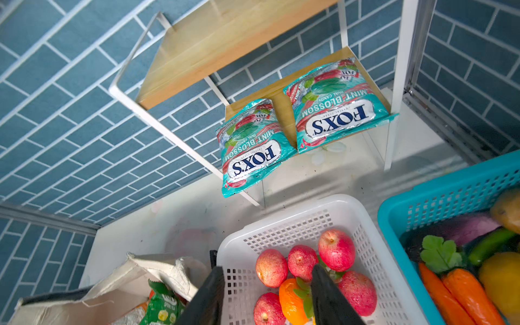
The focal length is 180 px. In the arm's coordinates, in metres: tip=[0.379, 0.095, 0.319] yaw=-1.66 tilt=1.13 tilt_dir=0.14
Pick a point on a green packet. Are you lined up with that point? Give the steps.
Green packet: pixel (165, 310)
Where the gripper would land if lowered straight down: (337, 296)
Gap right in the image ≈ -0.232 m
Gap up in the image ≈ -0.018 m
Image right, in the arm's axes = (cos(yaw), sin(yaw)) = (cos(-1.66), sin(-1.66)) = (-0.089, -0.996)
Image up, in the arm's axes = (-sin(yaw), cos(yaw)) = (0.996, -0.089)
Move = gap right × image right + gap up × image up = -0.232 × (-0.089, -0.996) + (-0.018) × (0.996, -0.089) = (0.003, 0.233) m
Target = tip + move = (0.379, 0.095) + (0.003, 0.233) = (0.382, 0.328) m
Length of the move = √(0.003² + 0.233²) = 0.233 m
Lined up (within 0.02 m)? 0.233 ≥ 0.02, so no
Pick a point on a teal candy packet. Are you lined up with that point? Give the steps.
Teal candy packet: pixel (255, 146)
Where the gripper would land if lowered straight down: (337, 296)
Gap right in the image ≈ -0.066 m
Gap up in the image ≈ 0.196 m
Image right, in the arm's axes = (cos(yaw), sin(yaw)) = (cos(-1.66), sin(-1.66)) = (-0.089, -0.996)
Image up, in the arm's axes = (-sin(yaw), cos(yaw)) = (0.996, -0.089)
Move = gap right × image right + gap up × image up = -0.066 × (-0.089, -0.996) + 0.196 × (0.996, -0.089) = (0.201, 0.048) m
Target = tip + move = (0.379, 0.095) + (0.201, 0.048) = (0.580, 0.143) m
Length of the move = √(0.201² + 0.048²) = 0.207 m
Lined up (within 0.02 m)? 0.207 ≥ 0.02, so no
